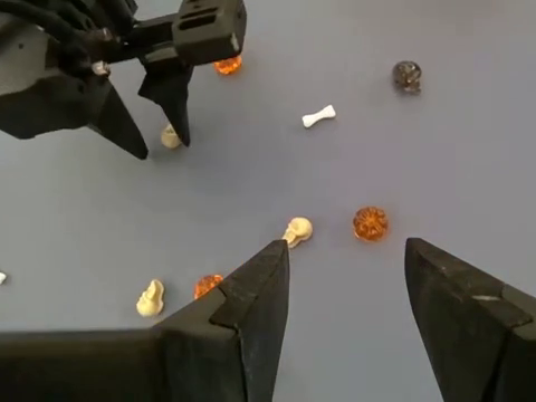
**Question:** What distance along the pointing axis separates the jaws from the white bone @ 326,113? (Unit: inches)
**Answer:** Approx. 7.0 inches

